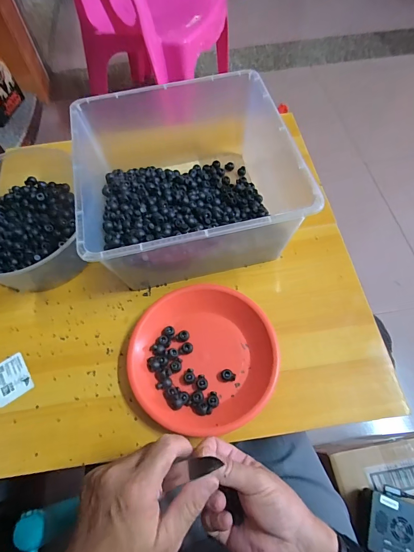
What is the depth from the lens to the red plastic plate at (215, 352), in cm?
45.0
